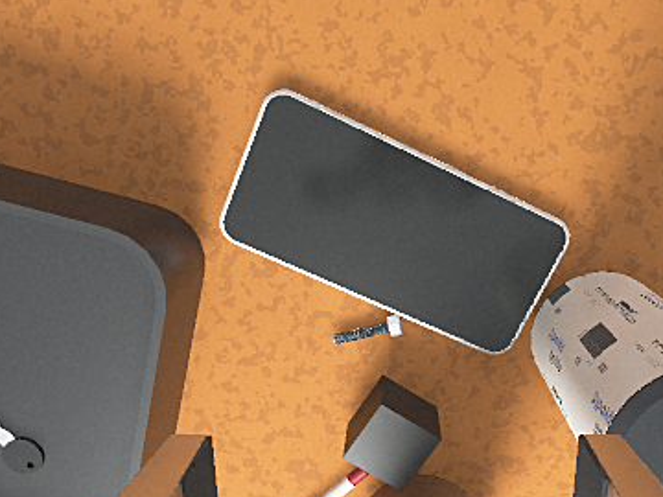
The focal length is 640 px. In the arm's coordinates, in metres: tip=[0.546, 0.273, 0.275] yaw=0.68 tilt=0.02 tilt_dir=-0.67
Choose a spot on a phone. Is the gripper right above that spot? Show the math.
Phone: at (389, 223)
Going straight down, the gripper lands at: (394, 257)
Offset right in the image ≈ -0.002 m
Offset up in the image ≈ 0.016 m
Image right, in the arm's axes = (cos(yaw), sin(yaw)) = (cos(0.68), sin(0.68)) = (0.778, 0.629)
Image up, in the arm's axes = (-sin(yaw), cos(yaw)) = (-0.629, 0.778)
Move = offset right × image right + offset up × image up = -0.002 × (0.778, 0.629) + 0.016 × (-0.629, 0.778) = (-0.012, 0.011) m
Goal = tip + move = (0.546, 0.273) + (-0.012, 0.011) = (0.534, 0.284) m
Length of the move = √((-0.012)² + 0.011²) = 0.016 m
Lined up (within 0.02 m)? 0.016 < 0.02, so yes
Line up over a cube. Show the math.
Cube: at (393, 433)
Going straight down, the gripper lands at: (394, 257)
Offset right in the image ≈ -0.001 m
Offset up in the image ≈ -0.079 m
Image right, in the arm's axes = (cos(yaw), sin(yaw)) = (cos(0.68), sin(0.68)) = (0.778, 0.629)
Image up, in the arm's axes = (-sin(yaw), cos(yaw)) = (-0.629, 0.778)
Move = offset right × image right + offset up × image up = -0.001 × (0.778, 0.629) + (-0.079) × (-0.629, 0.778) = (0.049, -0.062) m
Goal = tip + move = (0.546, 0.273) + (0.049, -0.062) = (0.595, 0.211) m
Length of the move = √(0.049² + (-0.062)²) = 0.079 m
Lined up before moving (within 0.02 m)? 0.079 ≥ 0.02, so no
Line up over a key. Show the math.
Key: at (11, 444)
Going straight down, the gripper lands at: (394, 257)
Offset right in the image ≈ -0.199 m
Offset up in the image ≈ -0.100 m
Image right, in the arm's axes = (cos(yaw), sin(yaw)) = (cos(0.68), sin(0.68)) = (0.778, 0.629)
Image up, in the arm's axes = (-sin(yaw), cos(yaw)) = (-0.629, 0.778)
Move = offset right × image right + offset up × image up = -0.199 × (0.778, 0.629) + (-0.100) × (-0.629, 0.778) = (-0.092, -0.203) m
Goal = tip + move = (0.546, 0.273) + (-0.092, -0.203) = (0.454, 0.070) m
Length of the move = √((-0.092)² + (-0.203)²) = 0.223 m
Lined up before moving (within 0.02 m)? 0.223 ≥ 0.02, so no
